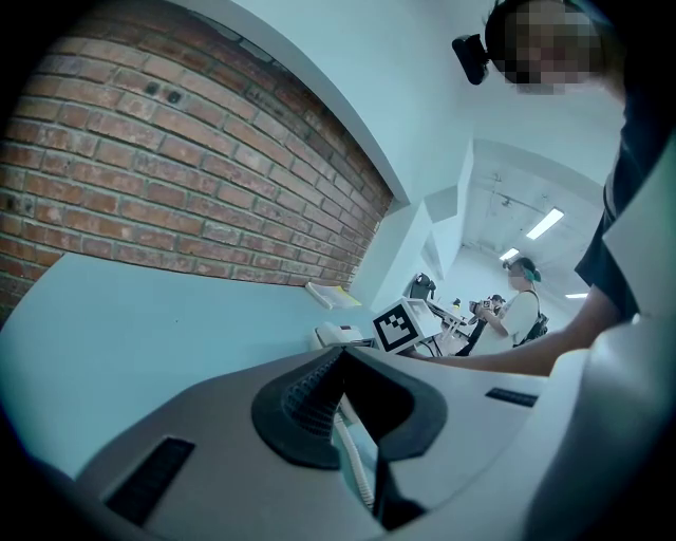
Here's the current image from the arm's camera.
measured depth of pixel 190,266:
38.0 cm.
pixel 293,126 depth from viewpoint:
40.8 cm.
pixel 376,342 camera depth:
21.5 cm.
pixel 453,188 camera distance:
76.2 cm.
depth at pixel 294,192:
52.9 cm.
